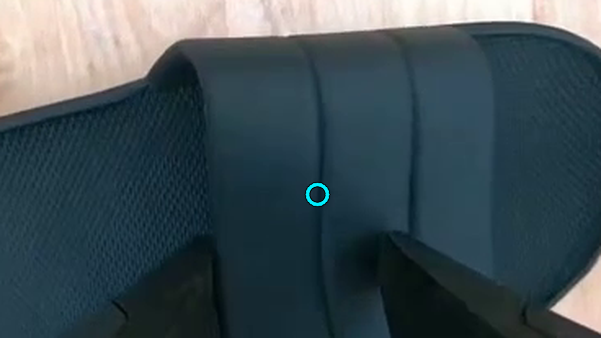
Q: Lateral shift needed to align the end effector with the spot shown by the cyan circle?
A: 0.5 centimetres to the right
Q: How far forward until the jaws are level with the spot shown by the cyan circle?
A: 0.9 centimetres
